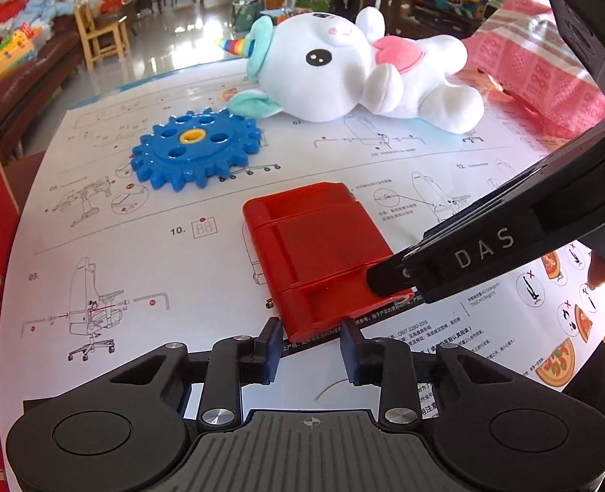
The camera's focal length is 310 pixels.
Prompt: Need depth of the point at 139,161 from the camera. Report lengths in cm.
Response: 24.0 centimetres

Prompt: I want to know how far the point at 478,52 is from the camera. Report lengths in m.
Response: 0.377 metres

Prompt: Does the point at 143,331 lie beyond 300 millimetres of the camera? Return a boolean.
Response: false

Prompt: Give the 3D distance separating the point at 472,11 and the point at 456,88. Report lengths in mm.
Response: 1542 millimetres

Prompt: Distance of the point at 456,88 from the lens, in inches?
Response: 9.4 inches

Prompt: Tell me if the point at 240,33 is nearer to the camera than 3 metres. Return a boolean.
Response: true

